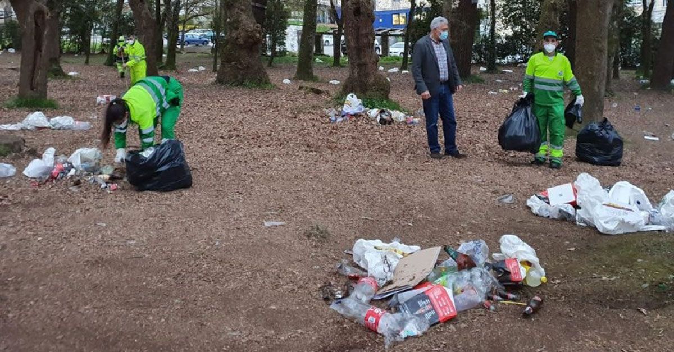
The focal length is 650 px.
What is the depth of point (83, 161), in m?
6.480
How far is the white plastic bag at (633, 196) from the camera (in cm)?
568.8
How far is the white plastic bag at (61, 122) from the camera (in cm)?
940.6
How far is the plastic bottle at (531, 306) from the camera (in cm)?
407.8
